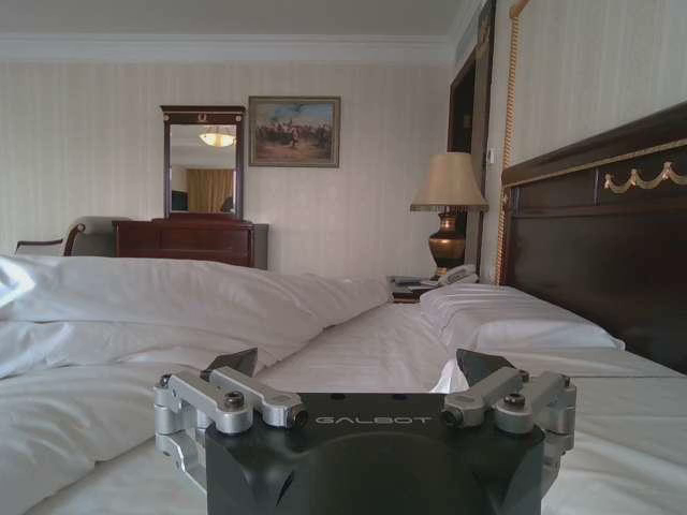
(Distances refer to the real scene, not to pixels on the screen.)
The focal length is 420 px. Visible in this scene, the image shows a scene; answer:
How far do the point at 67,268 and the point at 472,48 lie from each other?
297.7 cm

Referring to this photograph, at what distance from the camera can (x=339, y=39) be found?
3543 mm

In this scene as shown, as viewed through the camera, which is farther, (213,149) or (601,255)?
(213,149)

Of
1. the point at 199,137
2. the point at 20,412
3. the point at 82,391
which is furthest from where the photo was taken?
the point at 199,137

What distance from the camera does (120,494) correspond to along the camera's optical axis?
0.538m

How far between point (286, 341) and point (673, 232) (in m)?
0.891

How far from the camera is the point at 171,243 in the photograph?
333.4 cm

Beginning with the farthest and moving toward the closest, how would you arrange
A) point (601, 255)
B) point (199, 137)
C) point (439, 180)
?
point (199, 137) → point (439, 180) → point (601, 255)

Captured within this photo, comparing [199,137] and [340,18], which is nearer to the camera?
[340,18]

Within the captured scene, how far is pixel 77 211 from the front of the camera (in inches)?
151.43

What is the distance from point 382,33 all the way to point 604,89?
2659mm

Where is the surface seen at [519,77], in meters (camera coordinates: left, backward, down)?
(-0.848, -1.948, -0.859)

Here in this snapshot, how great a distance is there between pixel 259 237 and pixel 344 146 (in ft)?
3.540

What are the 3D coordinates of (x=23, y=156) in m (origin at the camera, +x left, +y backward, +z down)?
(2.894, -3.834, -0.970)

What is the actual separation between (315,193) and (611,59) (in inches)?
105.88

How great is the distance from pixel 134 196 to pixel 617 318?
3818mm

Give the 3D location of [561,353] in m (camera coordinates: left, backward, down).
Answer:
(-0.445, -0.828, 0.183)

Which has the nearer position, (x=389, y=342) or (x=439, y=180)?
(x=389, y=342)

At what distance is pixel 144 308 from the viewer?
27.93 inches

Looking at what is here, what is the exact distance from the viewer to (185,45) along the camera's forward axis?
364.1cm

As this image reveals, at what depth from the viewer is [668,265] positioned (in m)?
0.895

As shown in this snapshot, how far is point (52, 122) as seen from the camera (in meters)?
3.787

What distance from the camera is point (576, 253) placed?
50.53 inches
